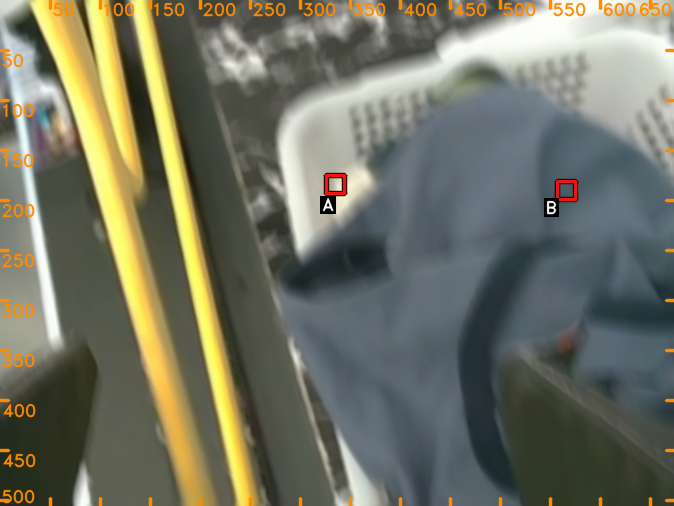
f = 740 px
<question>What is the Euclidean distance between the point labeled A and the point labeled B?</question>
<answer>16.1 cm</answer>
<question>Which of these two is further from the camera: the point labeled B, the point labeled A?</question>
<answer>The point labeled A</answer>
